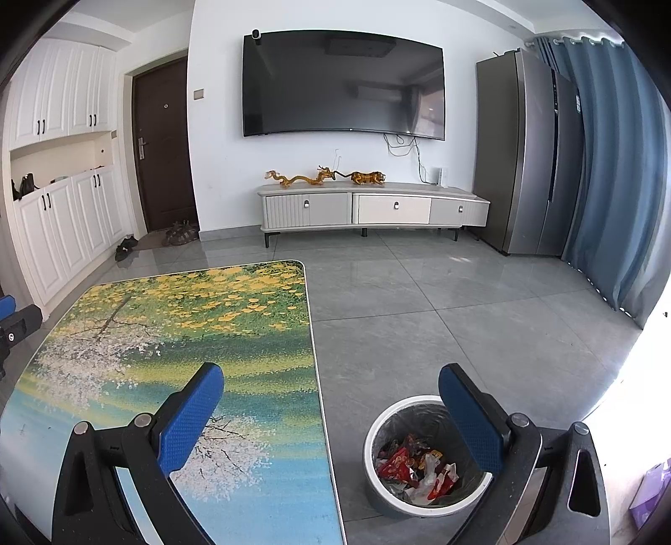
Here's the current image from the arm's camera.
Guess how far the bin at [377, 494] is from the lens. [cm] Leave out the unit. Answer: 30.8
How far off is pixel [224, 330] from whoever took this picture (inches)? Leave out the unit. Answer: 13.5
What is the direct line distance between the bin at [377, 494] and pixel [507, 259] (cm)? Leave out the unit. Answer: 199.3
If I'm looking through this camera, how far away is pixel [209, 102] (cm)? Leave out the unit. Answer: 140.7
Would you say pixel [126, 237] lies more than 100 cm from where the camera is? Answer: Yes.
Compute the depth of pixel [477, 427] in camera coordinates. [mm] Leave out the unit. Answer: 68
